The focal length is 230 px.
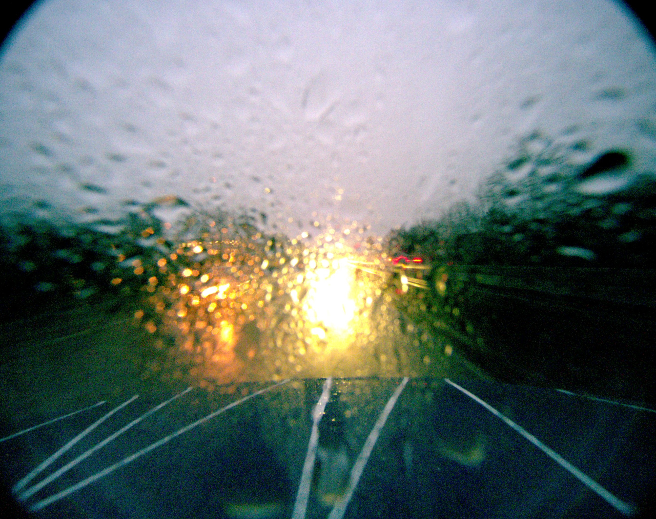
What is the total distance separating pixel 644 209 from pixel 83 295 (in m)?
35.7

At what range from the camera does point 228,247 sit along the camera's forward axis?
3792cm

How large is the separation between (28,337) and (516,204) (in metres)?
39.5

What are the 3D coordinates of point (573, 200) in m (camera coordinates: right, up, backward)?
(22.68, 5.68, -21.38)

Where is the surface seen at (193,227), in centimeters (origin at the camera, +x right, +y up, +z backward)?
(-2310, 585, -3935)

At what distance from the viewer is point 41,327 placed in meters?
6.72

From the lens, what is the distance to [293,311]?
7726 mm

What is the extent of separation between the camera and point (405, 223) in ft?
254

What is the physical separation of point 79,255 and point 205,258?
17.6 m

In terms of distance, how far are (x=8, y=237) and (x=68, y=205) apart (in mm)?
5087

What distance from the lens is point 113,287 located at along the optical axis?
15.5 m

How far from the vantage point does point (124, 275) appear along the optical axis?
55.6 ft

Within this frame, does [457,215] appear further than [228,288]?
Yes

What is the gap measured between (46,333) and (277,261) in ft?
215

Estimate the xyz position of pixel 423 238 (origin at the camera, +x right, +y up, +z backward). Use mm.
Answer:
(21462, 5284, -52538)

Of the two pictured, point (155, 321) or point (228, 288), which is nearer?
point (155, 321)

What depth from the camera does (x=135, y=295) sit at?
12.6 metres

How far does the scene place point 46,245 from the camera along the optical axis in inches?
494

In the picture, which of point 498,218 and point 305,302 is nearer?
point 305,302

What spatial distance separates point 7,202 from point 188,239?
25.6 m

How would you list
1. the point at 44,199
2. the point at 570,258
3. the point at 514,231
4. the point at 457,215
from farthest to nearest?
the point at 457,215 > the point at 514,231 > the point at 570,258 > the point at 44,199

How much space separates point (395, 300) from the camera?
8462 mm

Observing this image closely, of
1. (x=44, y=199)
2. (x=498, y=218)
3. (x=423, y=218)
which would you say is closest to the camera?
(x=44, y=199)
